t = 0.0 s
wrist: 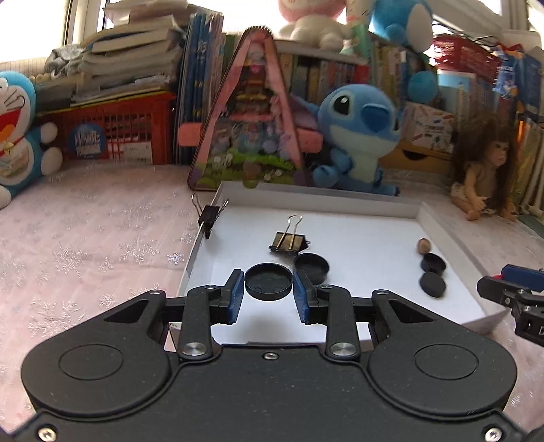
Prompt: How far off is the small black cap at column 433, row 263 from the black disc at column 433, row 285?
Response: Straight line: 1.5 inches.

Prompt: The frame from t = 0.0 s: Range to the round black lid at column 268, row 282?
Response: Roughly 6.3 inches.

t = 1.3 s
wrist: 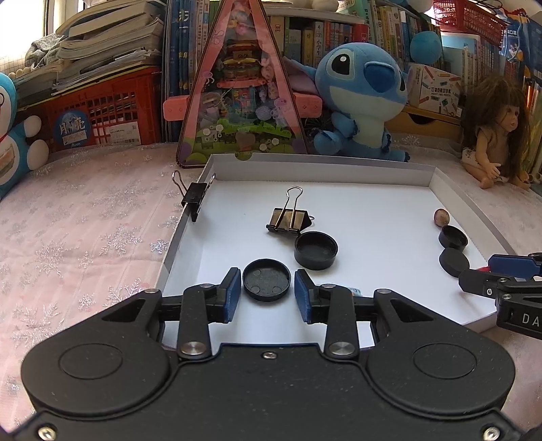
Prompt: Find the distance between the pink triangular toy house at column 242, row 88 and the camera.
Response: 11.9 inches from the camera.

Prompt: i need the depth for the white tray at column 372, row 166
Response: Its depth is about 11.6 inches.

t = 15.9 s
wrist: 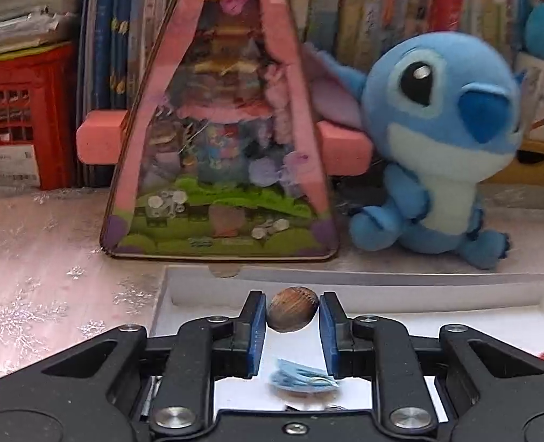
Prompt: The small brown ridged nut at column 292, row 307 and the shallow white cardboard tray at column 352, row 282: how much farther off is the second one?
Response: I'd say 4.4 inches.

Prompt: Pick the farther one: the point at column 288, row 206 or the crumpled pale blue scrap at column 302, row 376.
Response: That would be the point at column 288, row 206.

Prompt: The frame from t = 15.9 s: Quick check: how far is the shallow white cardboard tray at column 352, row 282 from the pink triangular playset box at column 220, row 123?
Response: Close to 5.4 inches.

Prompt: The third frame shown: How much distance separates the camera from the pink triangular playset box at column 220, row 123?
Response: Roughly 10.5 inches from the viewpoint.

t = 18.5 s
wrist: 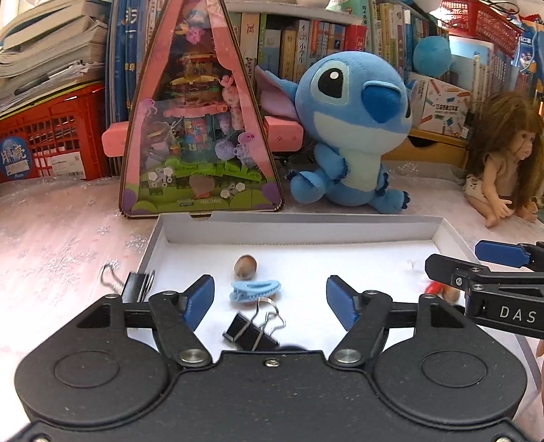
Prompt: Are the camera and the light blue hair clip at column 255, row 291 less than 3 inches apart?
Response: No

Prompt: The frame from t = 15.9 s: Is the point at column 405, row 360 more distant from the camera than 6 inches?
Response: No

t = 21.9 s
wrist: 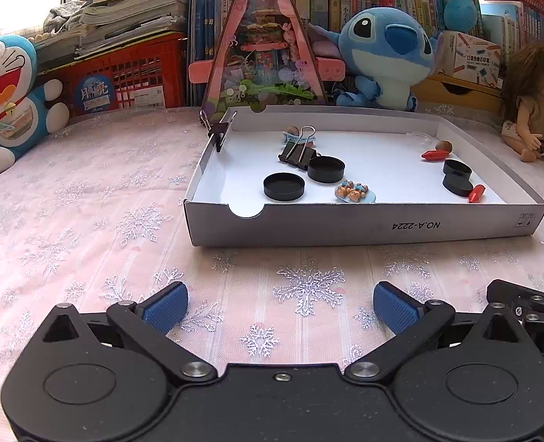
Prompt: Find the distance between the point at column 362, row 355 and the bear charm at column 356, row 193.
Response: roughly 4.9 inches

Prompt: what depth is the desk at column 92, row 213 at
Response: Depth: 8.5 inches.

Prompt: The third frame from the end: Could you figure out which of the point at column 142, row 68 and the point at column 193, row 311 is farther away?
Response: Probably the point at column 142, row 68.

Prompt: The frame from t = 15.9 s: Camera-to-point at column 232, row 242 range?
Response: I'd say 11.9 inches.

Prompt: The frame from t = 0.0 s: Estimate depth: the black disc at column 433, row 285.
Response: The depth is 8.6 inches.

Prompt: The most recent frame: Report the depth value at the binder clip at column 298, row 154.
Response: About 10.4 inches.

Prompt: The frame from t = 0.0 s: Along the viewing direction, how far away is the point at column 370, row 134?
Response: 13.8 inches.

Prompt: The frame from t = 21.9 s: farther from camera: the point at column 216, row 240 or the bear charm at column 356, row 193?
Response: the bear charm at column 356, row 193

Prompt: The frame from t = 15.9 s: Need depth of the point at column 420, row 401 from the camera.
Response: About 2.5 inches from the camera.

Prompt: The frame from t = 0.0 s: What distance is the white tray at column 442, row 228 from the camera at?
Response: The white tray at column 442, row 228 sits about 11.4 inches away.

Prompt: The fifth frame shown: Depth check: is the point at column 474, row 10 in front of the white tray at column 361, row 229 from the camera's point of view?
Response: No

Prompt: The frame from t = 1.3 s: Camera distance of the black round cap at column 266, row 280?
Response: The black round cap at column 266, row 280 sits about 6.8 inches away.

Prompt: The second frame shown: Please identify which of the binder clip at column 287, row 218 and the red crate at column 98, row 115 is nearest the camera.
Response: Closer: the binder clip

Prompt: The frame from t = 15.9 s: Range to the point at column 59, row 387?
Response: It's roughly 2.5 inches from the lens.

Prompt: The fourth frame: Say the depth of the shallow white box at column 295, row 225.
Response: Somewhere near 9.4 inches.

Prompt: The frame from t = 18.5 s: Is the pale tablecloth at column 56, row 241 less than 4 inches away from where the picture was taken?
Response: No

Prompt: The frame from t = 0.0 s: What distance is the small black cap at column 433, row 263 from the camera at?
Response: Approximately 9.6 inches.

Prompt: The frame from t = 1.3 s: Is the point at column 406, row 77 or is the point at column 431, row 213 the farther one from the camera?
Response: That would be the point at column 406, row 77.

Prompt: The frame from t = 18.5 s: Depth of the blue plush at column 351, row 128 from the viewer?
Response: 9.8 inches from the camera.

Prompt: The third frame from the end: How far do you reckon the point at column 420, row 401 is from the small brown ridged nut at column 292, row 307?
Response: About 3.3 inches, straight-line.

